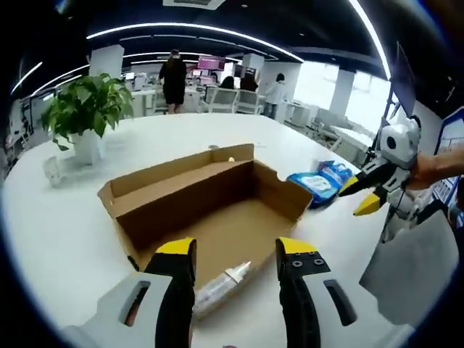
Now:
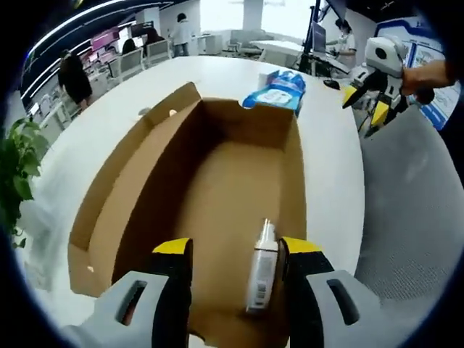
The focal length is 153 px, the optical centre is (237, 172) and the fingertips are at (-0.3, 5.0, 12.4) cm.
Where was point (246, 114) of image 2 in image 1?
[277, 184]
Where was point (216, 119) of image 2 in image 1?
[256, 179]
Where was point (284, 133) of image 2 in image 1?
[300, 211]
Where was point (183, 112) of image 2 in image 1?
[235, 163]
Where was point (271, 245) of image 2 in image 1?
[238, 278]
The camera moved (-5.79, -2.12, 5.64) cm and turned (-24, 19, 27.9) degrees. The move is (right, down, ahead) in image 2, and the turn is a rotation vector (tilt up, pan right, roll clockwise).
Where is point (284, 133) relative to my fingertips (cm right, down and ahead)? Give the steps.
In image 1: (300, 211)
Lens distortion: too large to triangulate
Depth ≈ 25.1 cm
Right of the camera ≈ 8.1 cm
Down from the camera ≈ -6.7 cm
From the fingertips = (right, down, depth) - fingertips = (8.1, -6.7, 25.1) - (-0.3, 5.0, 12.4) = (8.4, -11.7, 12.7) cm
Between the fingers? no
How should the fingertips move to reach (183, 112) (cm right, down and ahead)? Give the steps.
In image 1: (235, 163)
Lens distortion: too large to triangulate
Depth ≈ 21.8 cm
Right of the camera ≈ -8.5 cm
Down from the camera ≈ -9.4 cm
From the fingertips = (right, down, depth) - fingertips = (-8.5, -9.4, 21.8) - (-0.3, 5.0, 12.4) = (-8.2, -14.4, 9.4) cm
Between the fingers? no
